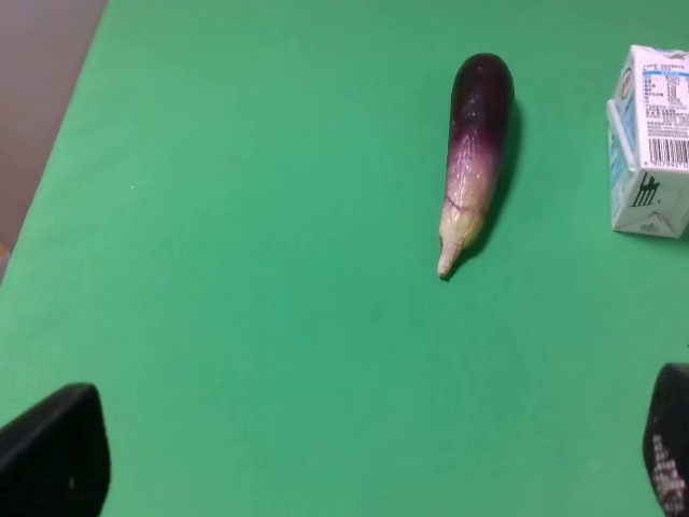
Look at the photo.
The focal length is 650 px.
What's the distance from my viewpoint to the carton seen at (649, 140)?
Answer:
about 0.371 meters
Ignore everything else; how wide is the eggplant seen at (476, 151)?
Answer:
about 0.032 meters
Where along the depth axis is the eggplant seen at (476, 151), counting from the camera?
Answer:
about 0.411 meters
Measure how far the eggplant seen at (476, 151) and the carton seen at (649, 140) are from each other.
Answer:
about 0.097 meters
